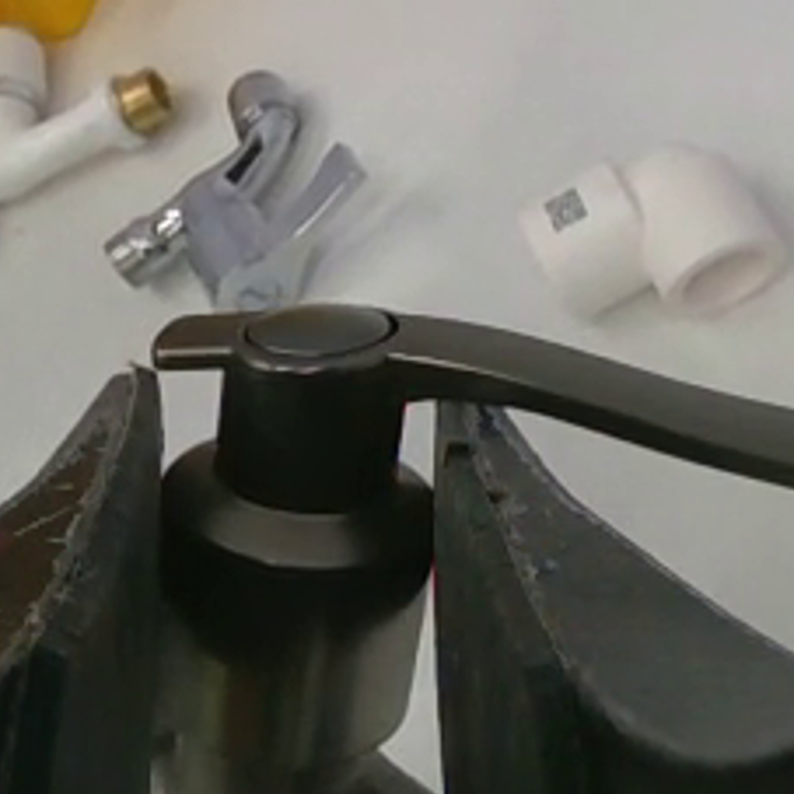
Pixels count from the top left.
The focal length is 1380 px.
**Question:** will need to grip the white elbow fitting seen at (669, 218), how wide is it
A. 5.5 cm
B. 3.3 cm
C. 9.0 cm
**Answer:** A. 5.5 cm

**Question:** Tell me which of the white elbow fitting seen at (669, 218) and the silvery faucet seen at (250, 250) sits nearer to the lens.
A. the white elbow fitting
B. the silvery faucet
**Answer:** A. the white elbow fitting

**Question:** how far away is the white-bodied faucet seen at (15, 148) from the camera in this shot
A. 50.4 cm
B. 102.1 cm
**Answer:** A. 50.4 cm

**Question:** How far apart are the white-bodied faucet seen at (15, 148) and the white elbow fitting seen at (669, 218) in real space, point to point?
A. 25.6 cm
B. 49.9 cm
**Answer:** A. 25.6 cm

